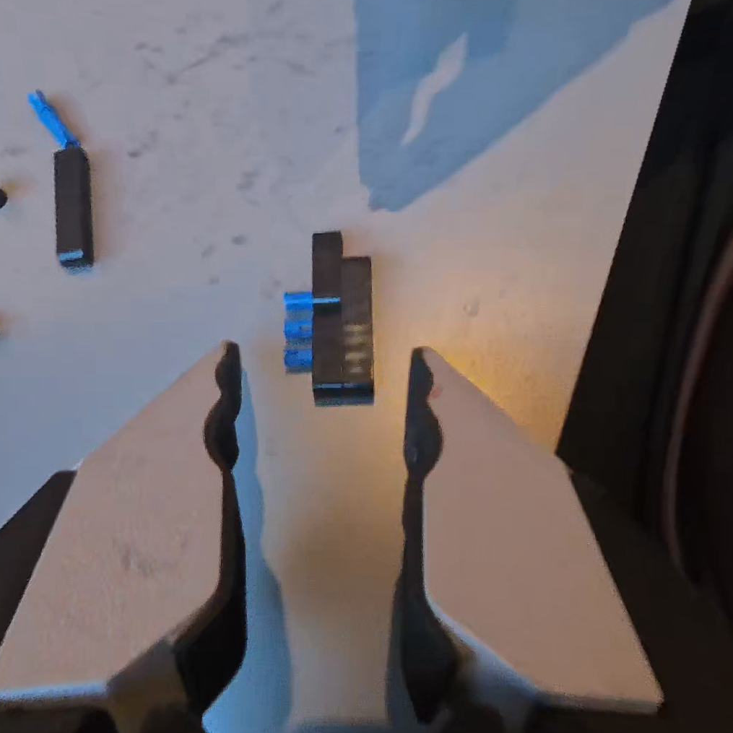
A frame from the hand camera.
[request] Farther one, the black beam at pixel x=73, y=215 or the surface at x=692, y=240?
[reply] The surface at x=692, y=240 is the farther one.
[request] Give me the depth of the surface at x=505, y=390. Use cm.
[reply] That's 15.4 cm.
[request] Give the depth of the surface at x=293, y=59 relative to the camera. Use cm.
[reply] That's 19.0 cm.
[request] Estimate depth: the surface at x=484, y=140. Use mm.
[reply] That's 177 mm.
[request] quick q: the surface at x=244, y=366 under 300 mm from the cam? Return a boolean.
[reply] true
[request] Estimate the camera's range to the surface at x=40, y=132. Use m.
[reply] Close to 0.188 m.
